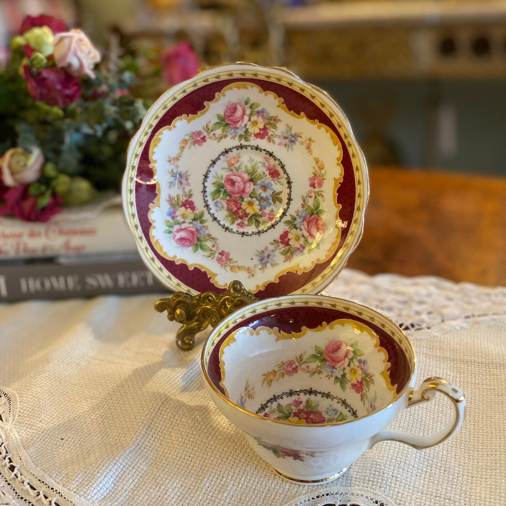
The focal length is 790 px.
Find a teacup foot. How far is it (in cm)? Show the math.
Pixel: (311, 481)
Endpoints: (269, 466), (341, 475)
Span in pixels = √((341 − 269)² + (475 − 466)²) = 73 px
Physical span ≈ 3.3 cm
Depth = focal length × physical span ÷ span in pixels = 790 × 3.3 ÷ 73 = 35.7 cm
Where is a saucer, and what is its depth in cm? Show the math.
Pixel: (244, 185)
Endpoints: (127, 169), (366, 199)
Span in pixels = √((366 − 127)² + (199 − 169)²) = 241 px
Physical span ≈ 13.0 cm
Depth = focal length × physical span ÷ span in pixels = 790 × 13.0 ÷ 241 = 42.6 cm
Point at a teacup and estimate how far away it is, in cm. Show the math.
Pixel: (317, 382)
Endpoints: (203, 358), (462, 415)
Span in pixels = √((462 − 203)² + (415 − 358)²) = 265 px
Physical span ≈ 12.9 cm
Depth = focal length × physical span ÷ span in pixels = 790 × 12.9 ÷ 265 = 38.5 cm
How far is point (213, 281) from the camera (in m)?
0.433
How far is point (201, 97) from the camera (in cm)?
41.8
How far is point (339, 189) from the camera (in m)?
0.420
